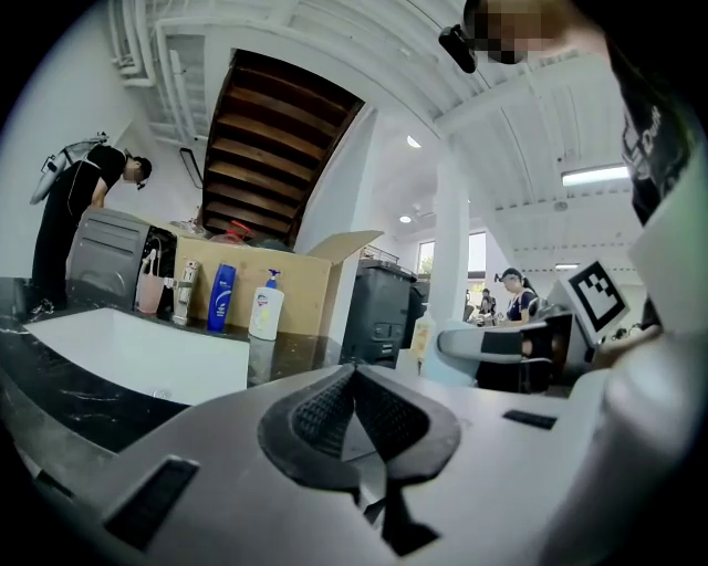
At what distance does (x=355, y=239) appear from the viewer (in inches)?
29.89

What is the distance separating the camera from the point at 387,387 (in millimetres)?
73

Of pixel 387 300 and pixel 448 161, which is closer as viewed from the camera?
pixel 387 300

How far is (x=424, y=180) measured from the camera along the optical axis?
2.270 meters

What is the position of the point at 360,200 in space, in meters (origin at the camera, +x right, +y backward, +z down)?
(0.037, -0.987, -0.518)

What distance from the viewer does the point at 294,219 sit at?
2.183 meters

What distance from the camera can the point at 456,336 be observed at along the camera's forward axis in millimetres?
138

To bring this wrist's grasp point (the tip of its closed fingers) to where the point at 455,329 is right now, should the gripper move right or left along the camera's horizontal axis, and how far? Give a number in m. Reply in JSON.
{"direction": "right", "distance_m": 0.089}

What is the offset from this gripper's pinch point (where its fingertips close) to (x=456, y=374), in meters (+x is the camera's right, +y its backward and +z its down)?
(0.092, -0.027, 0.036)

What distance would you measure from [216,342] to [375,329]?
0.963 meters

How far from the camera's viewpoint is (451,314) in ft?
3.787

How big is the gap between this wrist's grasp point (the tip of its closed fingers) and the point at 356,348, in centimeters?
105.4

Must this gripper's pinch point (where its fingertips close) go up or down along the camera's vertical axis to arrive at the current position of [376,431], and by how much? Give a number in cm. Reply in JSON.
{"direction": "down", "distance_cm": 2.8}

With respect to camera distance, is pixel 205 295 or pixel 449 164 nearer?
pixel 205 295

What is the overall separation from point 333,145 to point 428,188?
173.2 centimetres

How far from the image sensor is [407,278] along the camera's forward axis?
4.347 feet

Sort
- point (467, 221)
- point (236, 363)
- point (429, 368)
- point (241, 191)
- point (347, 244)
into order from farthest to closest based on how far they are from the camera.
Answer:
point (241, 191), point (467, 221), point (347, 244), point (236, 363), point (429, 368)

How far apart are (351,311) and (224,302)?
862mm

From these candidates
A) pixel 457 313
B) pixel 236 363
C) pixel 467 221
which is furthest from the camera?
pixel 467 221

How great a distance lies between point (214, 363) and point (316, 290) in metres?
0.395

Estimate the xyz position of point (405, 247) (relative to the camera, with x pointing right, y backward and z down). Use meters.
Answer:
(1.367, -4.304, -0.959)

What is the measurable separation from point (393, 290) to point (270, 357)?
1.037 metres

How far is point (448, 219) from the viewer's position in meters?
1.334

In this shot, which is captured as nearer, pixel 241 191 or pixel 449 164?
pixel 449 164

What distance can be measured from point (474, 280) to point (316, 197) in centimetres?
522.5

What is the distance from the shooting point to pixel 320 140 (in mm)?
1467

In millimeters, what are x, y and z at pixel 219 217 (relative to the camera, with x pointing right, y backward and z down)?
(-2006, -2003, -981)
